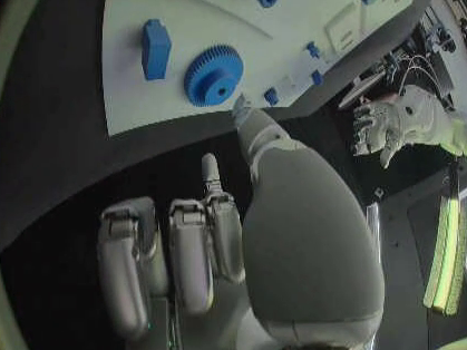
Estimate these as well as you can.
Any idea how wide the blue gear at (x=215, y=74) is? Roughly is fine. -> 0.06 m.
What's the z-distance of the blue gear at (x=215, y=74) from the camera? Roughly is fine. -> 0.12 m.
